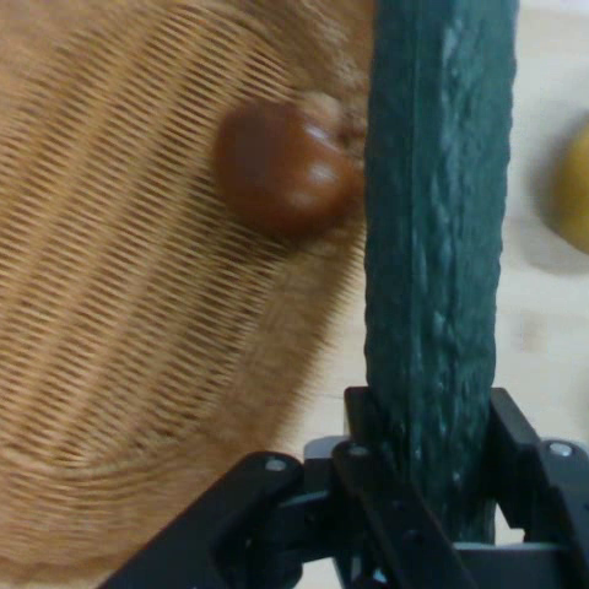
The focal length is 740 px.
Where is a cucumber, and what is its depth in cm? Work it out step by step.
Pixel: (436, 246)
Opposite edges: (366, 264), (499, 271)
Apparent size = sqrt((499 - 366)**2 + (271 - 264)**2) = 133 px
Real size ~ 2.7 cm
Depth = focal length * real size / apparent size = 740 * 2.7 / 133 = 15.0 cm
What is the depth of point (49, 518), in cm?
37.8
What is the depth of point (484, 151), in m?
0.14
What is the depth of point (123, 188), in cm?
40.6
